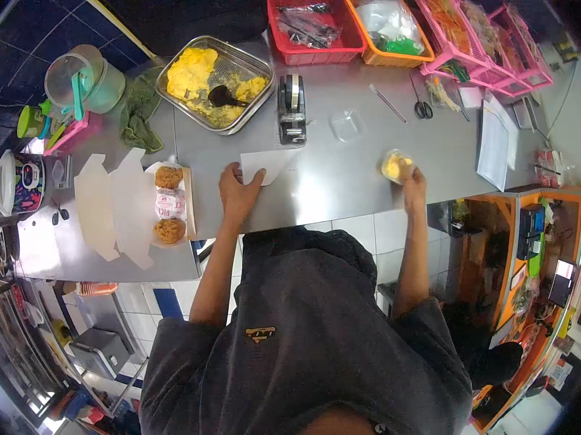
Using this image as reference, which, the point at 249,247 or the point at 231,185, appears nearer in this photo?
the point at 231,185

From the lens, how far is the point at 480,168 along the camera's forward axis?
53.6 centimetres

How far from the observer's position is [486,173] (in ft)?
1.727

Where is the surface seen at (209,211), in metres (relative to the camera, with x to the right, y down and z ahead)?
(-0.203, -0.014, 0.542)

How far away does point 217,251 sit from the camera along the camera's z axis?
1.297 feet

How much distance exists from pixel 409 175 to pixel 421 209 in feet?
0.274

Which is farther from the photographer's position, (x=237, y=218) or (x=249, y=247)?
(x=249, y=247)

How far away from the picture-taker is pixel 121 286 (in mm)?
1367

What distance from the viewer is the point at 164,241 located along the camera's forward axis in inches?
18.90

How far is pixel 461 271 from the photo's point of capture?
4.022 feet

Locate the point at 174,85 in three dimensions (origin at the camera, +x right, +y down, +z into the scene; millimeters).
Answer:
(-295, -344, 448)

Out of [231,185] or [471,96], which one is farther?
[471,96]

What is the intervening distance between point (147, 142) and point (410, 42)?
2.495 ft

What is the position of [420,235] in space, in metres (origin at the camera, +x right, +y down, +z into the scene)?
(0.289, 0.041, 0.437)

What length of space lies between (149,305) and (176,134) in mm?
1513

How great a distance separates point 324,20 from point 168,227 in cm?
71.9

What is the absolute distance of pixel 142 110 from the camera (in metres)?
0.474

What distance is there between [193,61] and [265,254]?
0.543 metres

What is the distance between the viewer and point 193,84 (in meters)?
0.473

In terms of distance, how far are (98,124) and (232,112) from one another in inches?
21.21

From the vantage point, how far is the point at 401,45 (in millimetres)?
397
